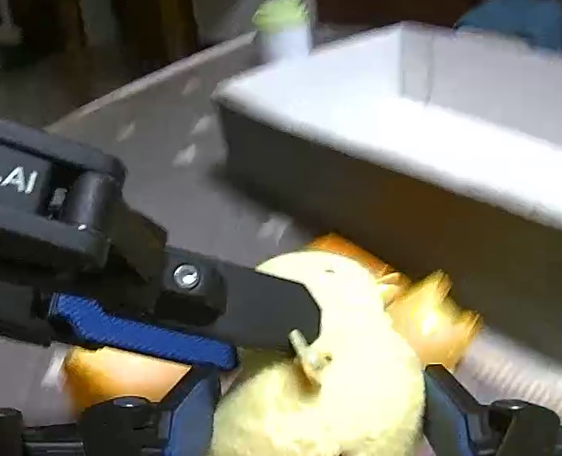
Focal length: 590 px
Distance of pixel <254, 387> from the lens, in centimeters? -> About 12.8 cm.
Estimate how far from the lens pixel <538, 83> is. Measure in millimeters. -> It's roughly 390 mm from the lens.
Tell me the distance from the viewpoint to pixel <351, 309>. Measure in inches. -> Maybe 5.3 in.
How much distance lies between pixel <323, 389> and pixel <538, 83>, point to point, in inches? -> I'd say 13.8 in.
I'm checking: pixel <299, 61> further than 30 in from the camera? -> No
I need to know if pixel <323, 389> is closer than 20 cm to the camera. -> Yes
